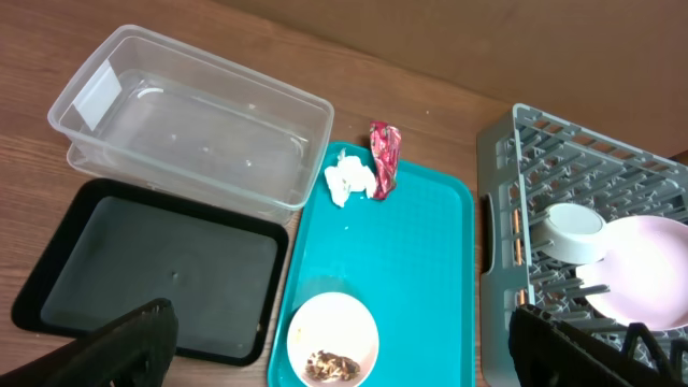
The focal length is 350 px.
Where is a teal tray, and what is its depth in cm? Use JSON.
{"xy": [385, 251], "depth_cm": 56.5}
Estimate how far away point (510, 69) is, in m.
0.72
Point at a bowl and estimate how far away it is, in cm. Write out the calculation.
Location: (333, 328)
Endpoints: (287, 339), (378, 339)
Size in the image = 378 - 287 = 91 px
Real size ~ 12.1 cm
Distance from the camera = focal length * real size / size in the image = 350 * 12.1 / 91 = 46.5 cm
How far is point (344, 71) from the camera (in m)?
0.70
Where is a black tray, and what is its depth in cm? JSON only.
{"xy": [146, 245], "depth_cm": 46.0}
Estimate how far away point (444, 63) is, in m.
0.73
